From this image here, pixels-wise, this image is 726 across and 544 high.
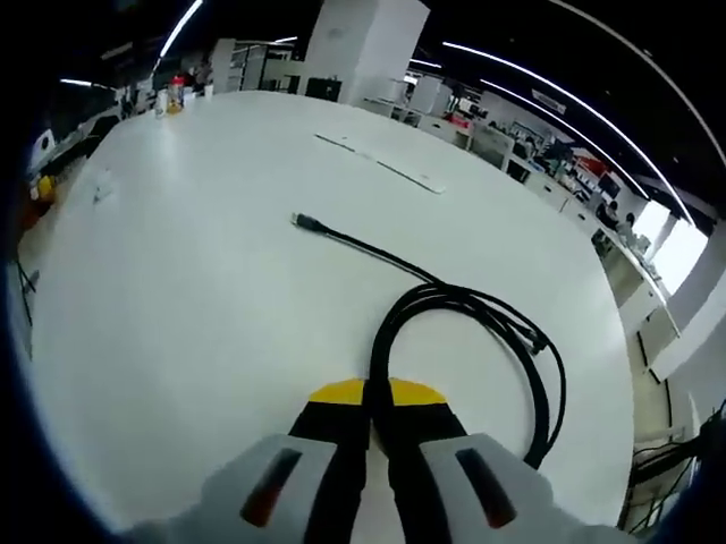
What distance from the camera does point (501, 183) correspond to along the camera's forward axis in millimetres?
586

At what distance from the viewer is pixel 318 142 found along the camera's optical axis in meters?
0.405

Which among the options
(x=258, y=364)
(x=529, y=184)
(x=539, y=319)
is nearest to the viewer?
(x=258, y=364)

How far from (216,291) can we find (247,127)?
0.505 metres

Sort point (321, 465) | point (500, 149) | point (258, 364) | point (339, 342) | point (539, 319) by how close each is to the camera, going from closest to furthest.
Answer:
point (321, 465) < point (258, 364) < point (339, 342) < point (539, 319) < point (500, 149)

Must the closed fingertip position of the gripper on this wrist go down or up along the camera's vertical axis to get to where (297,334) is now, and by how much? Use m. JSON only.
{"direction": "up", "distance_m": 0.019}

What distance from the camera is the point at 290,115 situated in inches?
23.00

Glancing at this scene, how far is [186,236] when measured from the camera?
163 millimetres

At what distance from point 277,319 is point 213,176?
0.793 ft

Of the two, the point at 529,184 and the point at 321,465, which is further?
the point at 529,184

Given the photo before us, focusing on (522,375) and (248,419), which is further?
(522,375)

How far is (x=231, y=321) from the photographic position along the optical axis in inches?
5.08

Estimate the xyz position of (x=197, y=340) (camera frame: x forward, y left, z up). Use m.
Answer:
(0.112, 0.109, -0.039)

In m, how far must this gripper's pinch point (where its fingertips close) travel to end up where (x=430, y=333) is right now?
0.048

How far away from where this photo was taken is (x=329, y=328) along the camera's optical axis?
0.483 feet

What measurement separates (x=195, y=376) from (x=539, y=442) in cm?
22.9

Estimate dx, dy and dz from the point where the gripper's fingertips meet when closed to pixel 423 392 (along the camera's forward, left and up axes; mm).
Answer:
(-35, -9, 5)

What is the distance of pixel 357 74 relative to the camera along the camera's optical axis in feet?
6.935

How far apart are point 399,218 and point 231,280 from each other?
187mm

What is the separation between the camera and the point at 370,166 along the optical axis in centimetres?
36.4

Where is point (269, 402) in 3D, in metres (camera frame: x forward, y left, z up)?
(0.104, 0.056, -0.067)

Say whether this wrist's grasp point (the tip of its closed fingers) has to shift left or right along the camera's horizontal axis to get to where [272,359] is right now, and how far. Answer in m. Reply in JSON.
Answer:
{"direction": "left", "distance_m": 0.071}

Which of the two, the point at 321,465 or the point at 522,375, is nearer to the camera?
the point at 321,465

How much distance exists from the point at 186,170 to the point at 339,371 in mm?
348

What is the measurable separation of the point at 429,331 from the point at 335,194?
19.1 cm

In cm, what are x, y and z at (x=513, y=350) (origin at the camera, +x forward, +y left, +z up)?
(16.7, -11.2, -6.2)

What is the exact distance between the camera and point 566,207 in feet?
5.152
